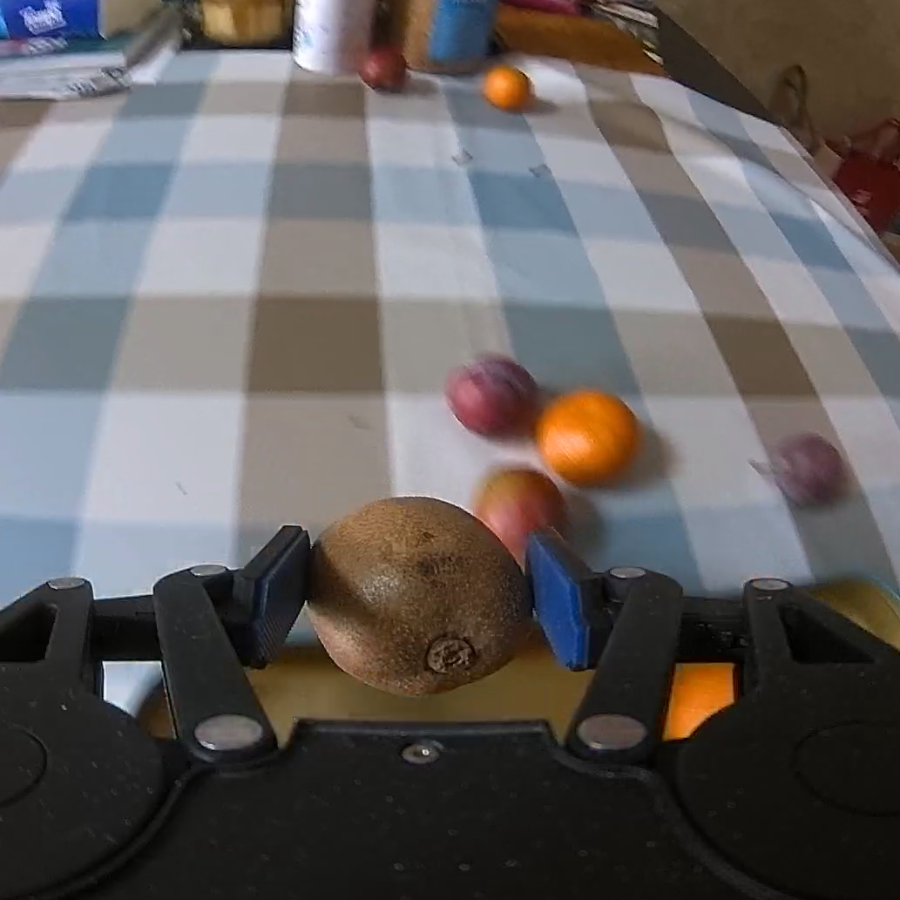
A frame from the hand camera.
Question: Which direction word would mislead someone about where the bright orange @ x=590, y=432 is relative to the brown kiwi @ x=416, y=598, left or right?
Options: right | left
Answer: left

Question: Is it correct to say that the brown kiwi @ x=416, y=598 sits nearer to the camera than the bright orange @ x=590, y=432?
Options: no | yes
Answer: yes

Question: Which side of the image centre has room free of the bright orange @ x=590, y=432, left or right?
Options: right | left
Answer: left

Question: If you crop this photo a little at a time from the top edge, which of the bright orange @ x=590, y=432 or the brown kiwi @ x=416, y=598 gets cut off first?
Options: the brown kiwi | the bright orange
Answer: the bright orange

